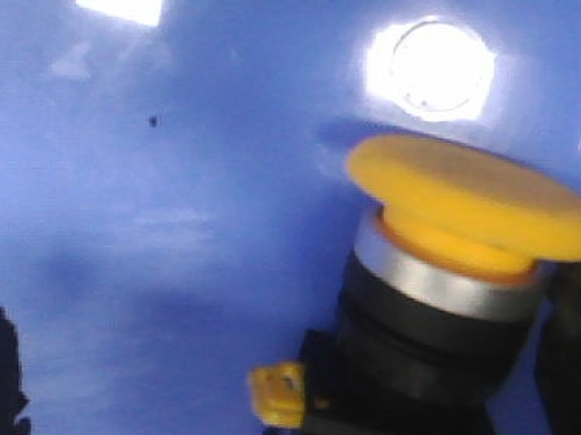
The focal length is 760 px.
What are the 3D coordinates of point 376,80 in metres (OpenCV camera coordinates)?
(0.015, -0.024, 0.130)

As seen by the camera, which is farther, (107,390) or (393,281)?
(107,390)

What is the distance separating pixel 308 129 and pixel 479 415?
0.177ft

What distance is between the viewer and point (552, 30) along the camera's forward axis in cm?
12.8

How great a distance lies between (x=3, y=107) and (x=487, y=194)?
0.270 feet

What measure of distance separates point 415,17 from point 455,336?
0.176 ft

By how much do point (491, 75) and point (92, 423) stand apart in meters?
0.097

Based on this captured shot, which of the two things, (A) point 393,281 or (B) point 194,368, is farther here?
(B) point 194,368

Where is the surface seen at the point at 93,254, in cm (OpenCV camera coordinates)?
(-3.5, 0.7, 13.8)

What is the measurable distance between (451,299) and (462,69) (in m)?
0.043

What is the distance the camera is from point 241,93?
0.429 feet

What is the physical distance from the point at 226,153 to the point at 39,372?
0.177 feet

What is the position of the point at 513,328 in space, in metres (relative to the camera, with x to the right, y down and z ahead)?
(0.032, 0.016, 0.111)

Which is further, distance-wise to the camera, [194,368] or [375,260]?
[194,368]

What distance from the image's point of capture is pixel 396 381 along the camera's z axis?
11.5 centimetres

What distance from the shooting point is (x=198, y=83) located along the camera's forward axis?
130 mm

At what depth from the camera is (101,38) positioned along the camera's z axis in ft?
0.420

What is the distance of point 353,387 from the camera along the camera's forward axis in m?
0.120

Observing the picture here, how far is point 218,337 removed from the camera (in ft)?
0.464

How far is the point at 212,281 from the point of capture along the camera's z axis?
0.139m

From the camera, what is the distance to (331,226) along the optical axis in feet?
0.447
